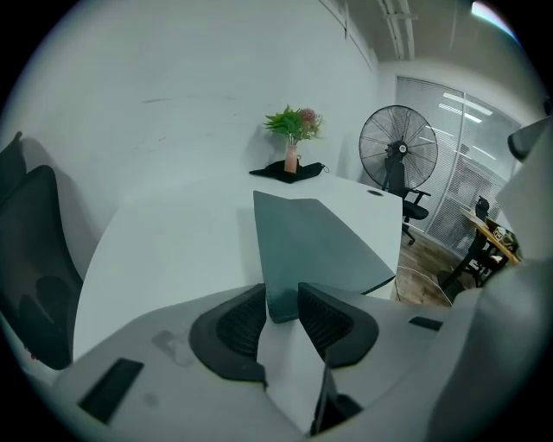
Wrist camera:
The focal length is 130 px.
depth check: the surface at x=193, y=235 vs the surface at x=203, y=151, which is farther The surface at x=203, y=151.
Depth order question: does the surface at x=242, y=157 come after the surface at x=362, y=194 going away from the camera? Yes.
The surface at x=354, y=280 — depth? 128 millimetres.
depth from camera for the surface at x=240, y=202 303 millimetres.
What's the depth of the surface at x=385, y=184 in this frame? 1044 millimetres.
How far is the surface at x=240, y=202 to the surface at x=362, y=194? 401 millimetres.
